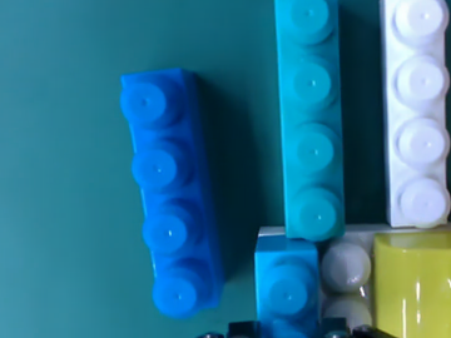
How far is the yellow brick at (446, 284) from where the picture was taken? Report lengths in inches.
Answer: 10.8 in.
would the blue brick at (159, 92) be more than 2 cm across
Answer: Yes.
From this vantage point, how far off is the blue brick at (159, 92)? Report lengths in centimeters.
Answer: 26.6 cm.
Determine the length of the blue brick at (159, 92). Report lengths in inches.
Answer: 4.7 in.
